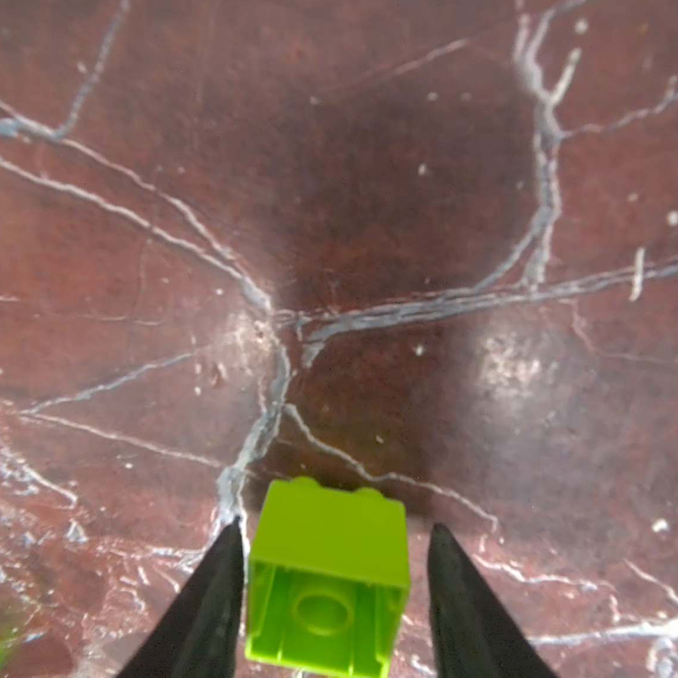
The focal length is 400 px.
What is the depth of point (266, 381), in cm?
9.1
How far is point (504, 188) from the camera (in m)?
0.07
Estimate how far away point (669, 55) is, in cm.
6.1
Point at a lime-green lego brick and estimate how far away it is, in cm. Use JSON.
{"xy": [328, 573], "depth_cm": 7.8}
